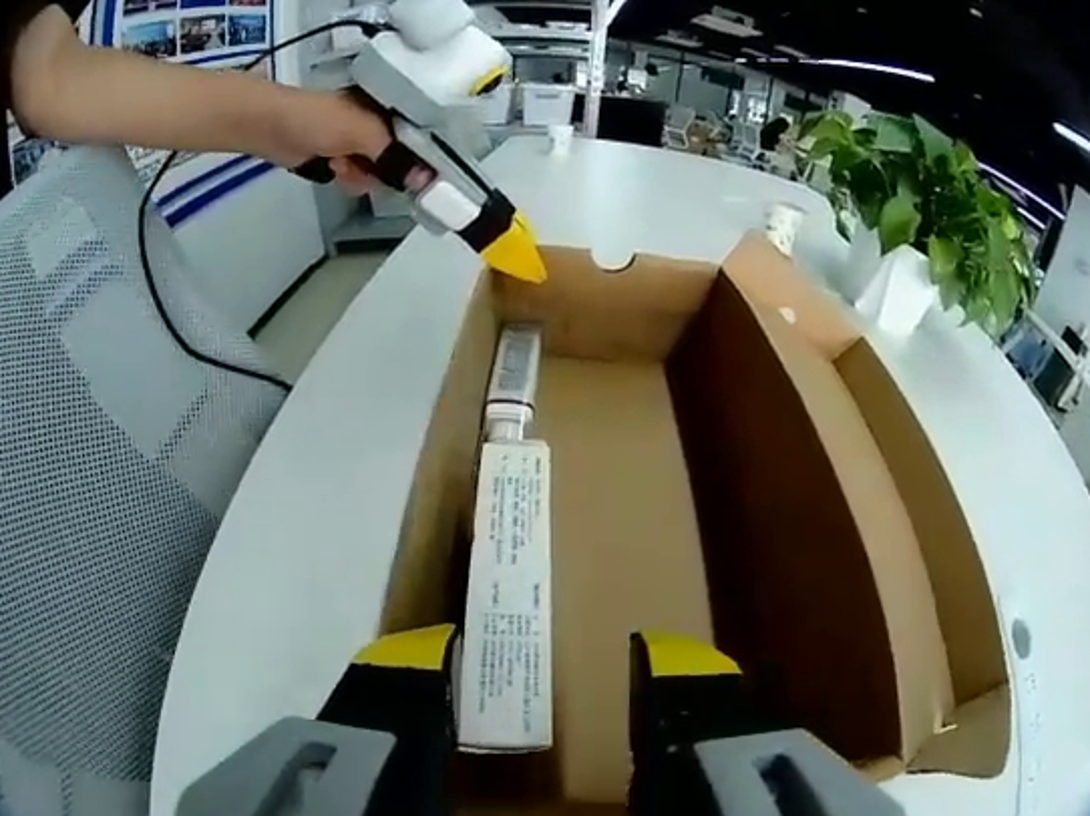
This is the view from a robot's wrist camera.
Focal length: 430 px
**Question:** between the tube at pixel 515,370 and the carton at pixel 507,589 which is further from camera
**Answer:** It's the tube.

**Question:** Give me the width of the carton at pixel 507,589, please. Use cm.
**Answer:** Around 2.6 cm across.

